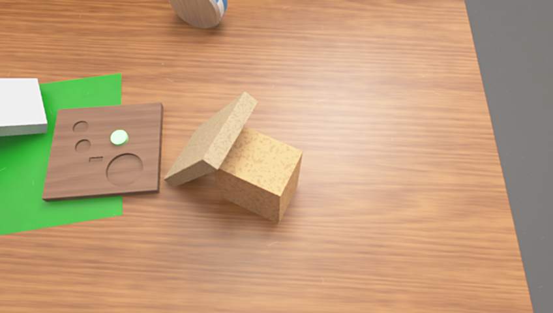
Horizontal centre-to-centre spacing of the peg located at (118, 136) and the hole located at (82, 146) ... 2 inches
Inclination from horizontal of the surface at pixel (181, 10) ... 90 degrees
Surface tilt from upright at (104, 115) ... 90 degrees
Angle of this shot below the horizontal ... 64 degrees
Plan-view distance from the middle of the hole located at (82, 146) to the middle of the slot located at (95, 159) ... 1 inch
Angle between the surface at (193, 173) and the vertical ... 0 degrees
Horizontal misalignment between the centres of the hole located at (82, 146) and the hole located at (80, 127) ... 1 inch
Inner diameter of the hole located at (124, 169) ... 2 inches
